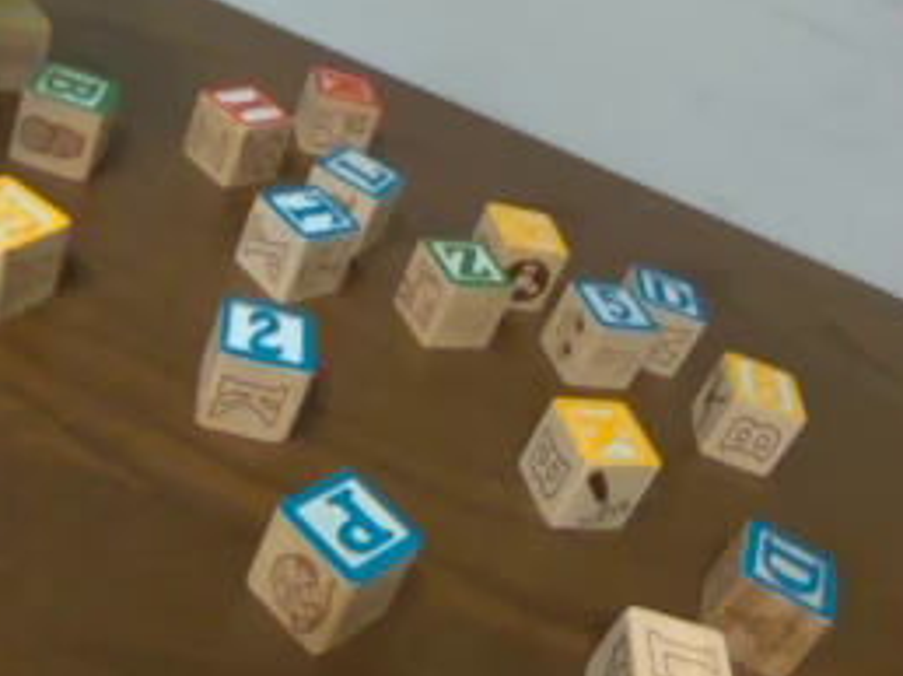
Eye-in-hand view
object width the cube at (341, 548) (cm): 4.1
